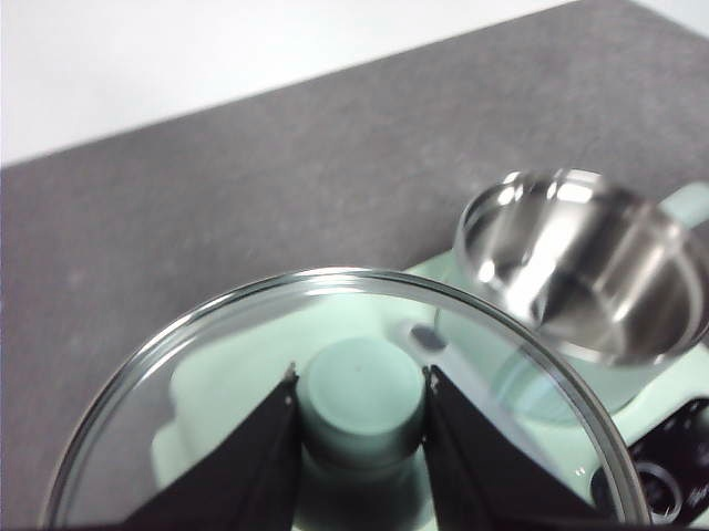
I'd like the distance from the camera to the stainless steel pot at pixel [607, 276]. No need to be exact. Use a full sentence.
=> The scene depth at the stainless steel pot at pixel [607, 276] is 0.39 m.
